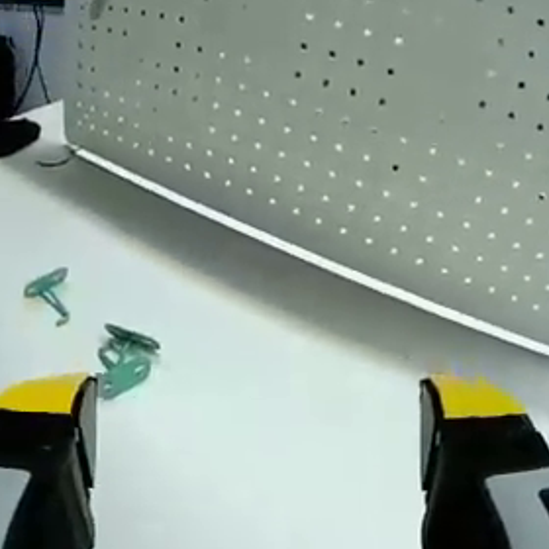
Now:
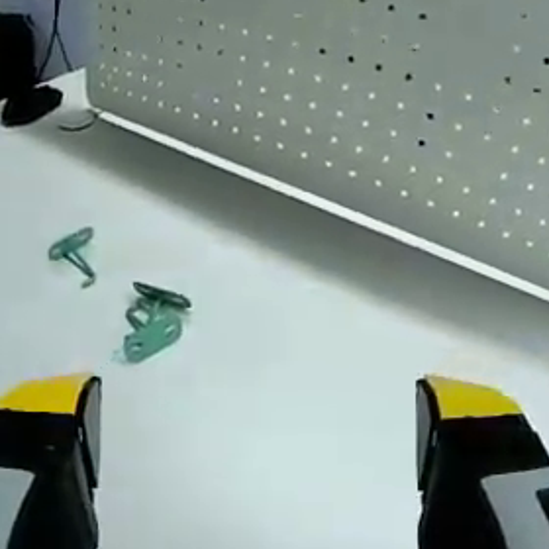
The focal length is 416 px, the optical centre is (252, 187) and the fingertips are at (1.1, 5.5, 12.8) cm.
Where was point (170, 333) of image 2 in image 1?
[139, 373]
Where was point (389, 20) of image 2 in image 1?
[356, 74]
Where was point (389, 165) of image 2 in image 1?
[354, 214]
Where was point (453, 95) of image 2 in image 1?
[418, 148]
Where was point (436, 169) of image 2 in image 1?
[400, 218]
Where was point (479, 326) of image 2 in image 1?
[440, 367]
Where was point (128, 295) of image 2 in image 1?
[100, 335]
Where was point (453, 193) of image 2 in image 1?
[416, 241]
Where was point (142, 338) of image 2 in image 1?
[112, 377]
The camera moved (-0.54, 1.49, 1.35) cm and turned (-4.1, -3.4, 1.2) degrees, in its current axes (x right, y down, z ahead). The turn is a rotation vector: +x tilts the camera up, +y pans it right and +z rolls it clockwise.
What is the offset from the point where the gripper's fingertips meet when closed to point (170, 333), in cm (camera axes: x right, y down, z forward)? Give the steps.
Match in image 1: (139, 373)
Lens distortion: too large to triangulate
Depth ≈ 26.3 cm
Right of the camera ≈ -5.5 cm
Down from the camera ≈ 9.8 cm
Offset = (right, down, depth) - fingertips = (-5.5, 9.8, 26.3) - (1.1, 5.5, 12.8) = (-6.6, 4.3, 13.5) cm
Is that point where the fingertips would close? no
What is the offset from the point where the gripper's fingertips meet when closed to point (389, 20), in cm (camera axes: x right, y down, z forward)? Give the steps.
Match in image 1: (356, 74)
Lens distortion: too large to triangulate
Depth ≈ 29.5 cm
Right of the camera ≈ 10.8 cm
Down from the camera ≈ -13.1 cm
Offset = (right, down, depth) - fingertips = (10.8, -13.1, 29.5) - (1.1, 5.5, 12.8) = (9.7, -18.6, 16.7) cm
Is that point where the fingertips would close? no
